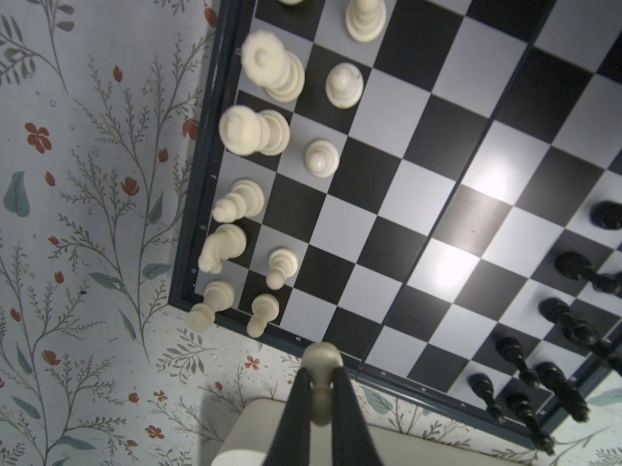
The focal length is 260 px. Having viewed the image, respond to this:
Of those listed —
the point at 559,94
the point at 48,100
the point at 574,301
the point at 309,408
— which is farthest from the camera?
the point at 48,100

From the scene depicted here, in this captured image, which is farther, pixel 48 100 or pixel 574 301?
pixel 48 100

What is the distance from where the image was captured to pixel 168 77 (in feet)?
0.478

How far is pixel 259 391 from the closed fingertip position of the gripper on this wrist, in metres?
0.139

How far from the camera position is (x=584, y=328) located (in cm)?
11.5

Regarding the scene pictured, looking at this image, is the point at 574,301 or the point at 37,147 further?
the point at 37,147

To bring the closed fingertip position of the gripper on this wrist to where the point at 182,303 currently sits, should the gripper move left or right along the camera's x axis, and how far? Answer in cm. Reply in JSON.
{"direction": "left", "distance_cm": 8.1}

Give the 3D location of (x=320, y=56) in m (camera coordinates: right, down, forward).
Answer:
(0.004, -0.072, 0.114)

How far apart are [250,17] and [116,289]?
190 millimetres

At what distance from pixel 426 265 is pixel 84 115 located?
0.211 meters

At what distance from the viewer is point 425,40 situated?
4.18 inches

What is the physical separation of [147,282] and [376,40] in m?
0.197

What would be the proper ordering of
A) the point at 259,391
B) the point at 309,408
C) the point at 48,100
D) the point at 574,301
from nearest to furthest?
the point at 309,408, the point at 574,301, the point at 48,100, the point at 259,391

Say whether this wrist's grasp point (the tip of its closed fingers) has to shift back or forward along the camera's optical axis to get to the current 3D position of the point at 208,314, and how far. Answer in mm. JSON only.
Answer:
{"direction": "forward", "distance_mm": 41}

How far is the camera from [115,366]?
0.727 ft

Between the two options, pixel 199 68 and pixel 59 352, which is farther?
pixel 59 352

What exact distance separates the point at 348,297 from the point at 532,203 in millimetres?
99

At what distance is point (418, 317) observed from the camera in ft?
0.478

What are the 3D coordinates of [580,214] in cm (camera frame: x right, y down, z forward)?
(12.6, -0.8, 11.8)

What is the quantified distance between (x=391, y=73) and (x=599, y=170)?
0.101 meters

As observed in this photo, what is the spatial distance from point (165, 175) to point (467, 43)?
168 millimetres

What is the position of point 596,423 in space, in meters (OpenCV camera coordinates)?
(0.202, 0.126, 0.177)

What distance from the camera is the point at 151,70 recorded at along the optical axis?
5.75 inches

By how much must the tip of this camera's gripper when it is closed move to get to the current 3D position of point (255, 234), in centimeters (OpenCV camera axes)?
(-3.2, -5.0, 5.1)

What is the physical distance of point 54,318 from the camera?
21.4 centimetres

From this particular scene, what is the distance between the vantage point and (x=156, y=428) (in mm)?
240

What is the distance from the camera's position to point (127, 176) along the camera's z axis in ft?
0.548
